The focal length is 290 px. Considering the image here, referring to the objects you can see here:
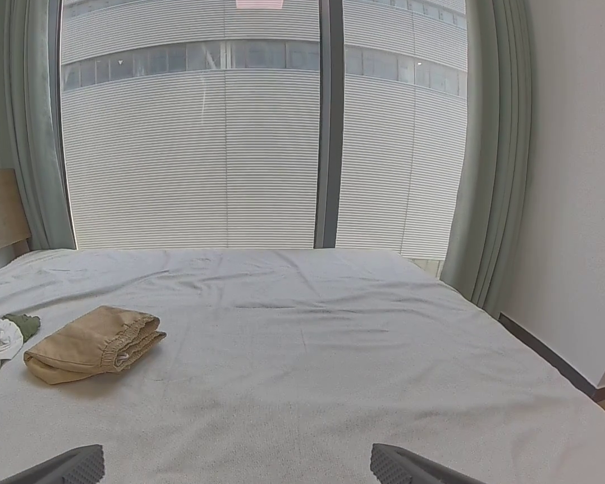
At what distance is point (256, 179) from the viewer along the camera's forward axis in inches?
59.05

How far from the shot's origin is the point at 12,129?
3.266 ft

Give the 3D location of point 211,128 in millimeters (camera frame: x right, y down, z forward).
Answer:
(-434, -583, 1408)

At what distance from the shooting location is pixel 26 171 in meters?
1.061

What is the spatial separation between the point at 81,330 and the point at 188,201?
1077mm

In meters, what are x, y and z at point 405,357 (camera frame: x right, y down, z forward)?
(0.229, 0.235, 0.590)

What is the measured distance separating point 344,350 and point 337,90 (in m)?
1.198

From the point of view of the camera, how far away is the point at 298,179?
154.6cm

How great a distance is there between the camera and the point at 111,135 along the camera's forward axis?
4.269 ft

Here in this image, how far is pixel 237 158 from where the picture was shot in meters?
1.461

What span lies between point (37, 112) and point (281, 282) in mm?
1424

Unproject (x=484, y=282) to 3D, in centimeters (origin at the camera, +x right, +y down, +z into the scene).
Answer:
(101.3, 17.8, 152.2)

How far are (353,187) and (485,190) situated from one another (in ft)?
2.294

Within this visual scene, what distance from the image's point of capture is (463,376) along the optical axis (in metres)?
0.536

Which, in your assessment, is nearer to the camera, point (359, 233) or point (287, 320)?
point (287, 320)

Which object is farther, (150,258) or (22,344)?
(150,258)

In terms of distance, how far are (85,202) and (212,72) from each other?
963mm

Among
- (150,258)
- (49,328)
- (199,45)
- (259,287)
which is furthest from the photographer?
(199,45)

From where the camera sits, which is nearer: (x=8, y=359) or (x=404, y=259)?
(x=8, y=359)

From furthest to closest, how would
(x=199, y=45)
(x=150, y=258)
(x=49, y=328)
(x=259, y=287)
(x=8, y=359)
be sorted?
(x=199, y=45)
(x=150, y=258)
(x=259, y=287)
(x=49, y=328)
(x=8, y=359)

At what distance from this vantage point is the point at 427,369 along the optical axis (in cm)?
55.4

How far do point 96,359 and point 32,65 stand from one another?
5.059ft

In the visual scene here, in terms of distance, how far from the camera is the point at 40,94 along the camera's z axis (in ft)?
3.303
